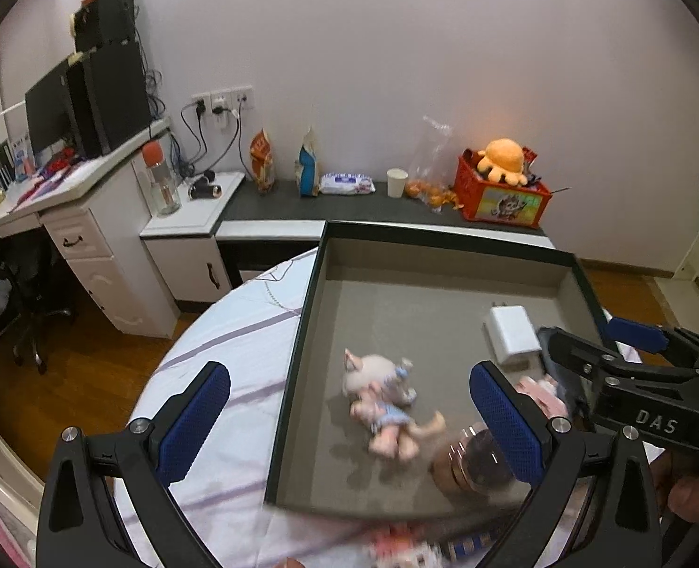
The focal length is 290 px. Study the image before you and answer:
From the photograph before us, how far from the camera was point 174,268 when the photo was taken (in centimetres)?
92.3

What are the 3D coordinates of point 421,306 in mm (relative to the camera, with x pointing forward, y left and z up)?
(271, -69, -22)

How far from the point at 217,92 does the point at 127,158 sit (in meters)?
0.40

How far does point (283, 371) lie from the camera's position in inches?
8.83

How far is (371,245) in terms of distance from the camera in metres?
0.28

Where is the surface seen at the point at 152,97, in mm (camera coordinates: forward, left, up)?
(756, 768, 728)

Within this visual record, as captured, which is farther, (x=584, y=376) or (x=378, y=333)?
(x=378, y=333)

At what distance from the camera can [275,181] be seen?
1060 millimetres

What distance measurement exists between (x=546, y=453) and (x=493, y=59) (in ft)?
3.73

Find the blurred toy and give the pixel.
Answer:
(401, 551)

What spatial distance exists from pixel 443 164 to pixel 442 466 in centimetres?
102.5

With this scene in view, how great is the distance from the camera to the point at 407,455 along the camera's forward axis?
0.15 m

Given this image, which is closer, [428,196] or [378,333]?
[378,333]

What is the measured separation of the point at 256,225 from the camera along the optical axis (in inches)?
34.27

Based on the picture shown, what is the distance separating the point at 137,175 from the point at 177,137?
0.29 m

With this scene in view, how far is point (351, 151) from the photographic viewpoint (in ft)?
3.27

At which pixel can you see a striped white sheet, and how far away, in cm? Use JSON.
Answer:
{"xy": [223, 346], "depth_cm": 23.5}

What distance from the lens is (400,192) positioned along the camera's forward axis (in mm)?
997

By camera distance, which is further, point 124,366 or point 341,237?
point 124,366
